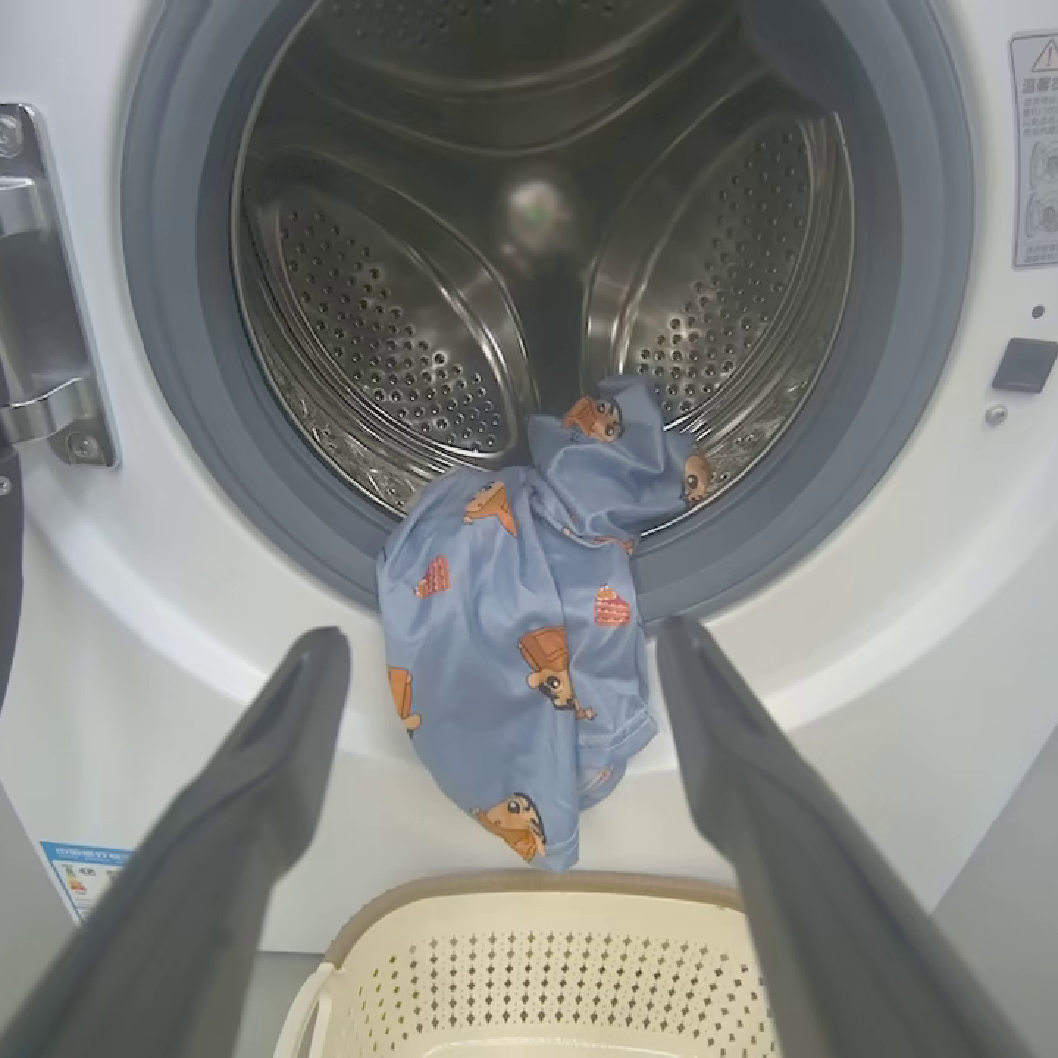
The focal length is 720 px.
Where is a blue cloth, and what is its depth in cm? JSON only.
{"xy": [506, 585], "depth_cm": 35.9}
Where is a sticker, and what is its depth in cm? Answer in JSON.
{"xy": [1048, 53], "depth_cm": 24.3}
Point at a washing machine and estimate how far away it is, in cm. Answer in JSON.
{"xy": [83, 284], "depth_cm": 28.3}
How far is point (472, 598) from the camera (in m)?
0.357
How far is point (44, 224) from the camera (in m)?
0.265
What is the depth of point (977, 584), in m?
0.342
